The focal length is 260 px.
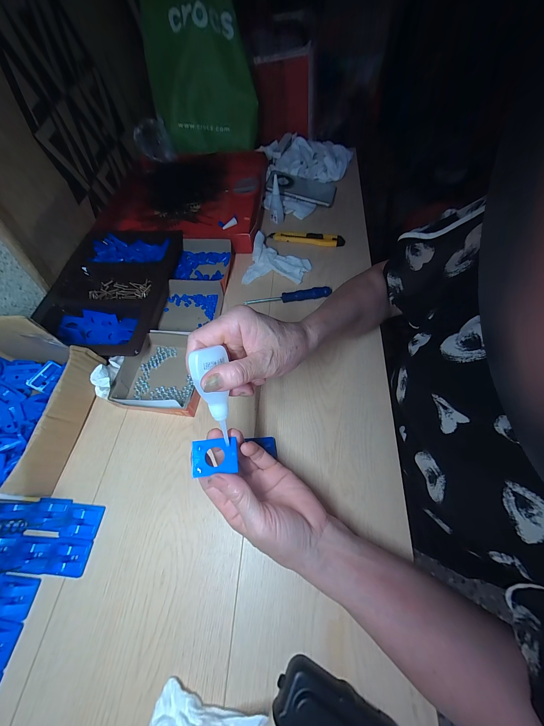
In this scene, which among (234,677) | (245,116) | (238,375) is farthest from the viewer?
(245,116)

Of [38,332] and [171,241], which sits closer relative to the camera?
[38,332]

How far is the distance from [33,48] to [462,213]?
703 mm

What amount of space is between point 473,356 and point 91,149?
30.98 inches

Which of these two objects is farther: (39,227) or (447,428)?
(39,227)

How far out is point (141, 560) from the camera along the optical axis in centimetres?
29.6

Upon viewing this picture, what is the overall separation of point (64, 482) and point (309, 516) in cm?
32.7

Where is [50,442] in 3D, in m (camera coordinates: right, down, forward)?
(-0.278, 0.099, 0.322)

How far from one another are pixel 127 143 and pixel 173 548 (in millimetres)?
860

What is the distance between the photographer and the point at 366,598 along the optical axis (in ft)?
0.760

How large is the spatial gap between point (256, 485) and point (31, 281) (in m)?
0.501

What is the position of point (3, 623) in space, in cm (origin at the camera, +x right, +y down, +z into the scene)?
(-28.2, 27.3, 27.0)

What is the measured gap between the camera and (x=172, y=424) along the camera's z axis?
372mm

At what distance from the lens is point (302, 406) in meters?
0.380

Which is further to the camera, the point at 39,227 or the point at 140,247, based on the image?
the point at 140,247

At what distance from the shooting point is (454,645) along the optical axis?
0.694ft

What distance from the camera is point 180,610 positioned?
0.275 metres

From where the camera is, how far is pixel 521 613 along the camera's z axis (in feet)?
0.706

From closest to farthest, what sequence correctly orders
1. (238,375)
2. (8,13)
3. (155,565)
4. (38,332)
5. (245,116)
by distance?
1. (238,375)
2. (155,565)
3. (38,332)
4. (8,13)
5. (245,116)

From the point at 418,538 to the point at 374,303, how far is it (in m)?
0.379

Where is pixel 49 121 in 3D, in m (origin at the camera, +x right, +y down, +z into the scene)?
(-0.387, -0.420, 0.447)

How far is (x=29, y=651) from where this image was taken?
10.40 inches

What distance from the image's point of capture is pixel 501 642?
0.223m
